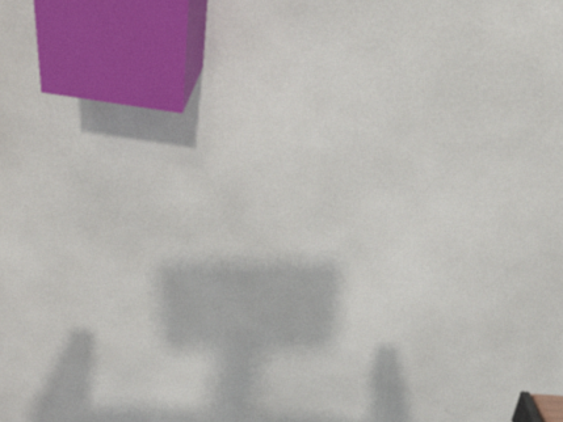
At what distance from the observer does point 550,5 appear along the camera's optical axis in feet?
0.55

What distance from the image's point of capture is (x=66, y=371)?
245mm

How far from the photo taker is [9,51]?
0.18m

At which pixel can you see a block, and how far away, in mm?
(121, 16), 140 mm

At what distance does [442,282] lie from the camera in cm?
21.4

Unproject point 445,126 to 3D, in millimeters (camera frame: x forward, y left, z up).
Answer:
(185, -48, 24)

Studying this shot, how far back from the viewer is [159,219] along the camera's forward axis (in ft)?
0.68

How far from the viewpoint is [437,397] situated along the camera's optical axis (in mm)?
244

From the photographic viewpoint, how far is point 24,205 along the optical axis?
20.6 centimetres

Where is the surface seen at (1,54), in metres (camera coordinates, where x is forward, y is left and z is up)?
(0.180, 0.078, 0.044)

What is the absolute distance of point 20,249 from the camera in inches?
8.47

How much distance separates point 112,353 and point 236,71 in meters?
0.12

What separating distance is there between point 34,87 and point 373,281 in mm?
123

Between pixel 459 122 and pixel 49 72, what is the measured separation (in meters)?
0.11

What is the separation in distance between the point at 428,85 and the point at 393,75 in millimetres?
11
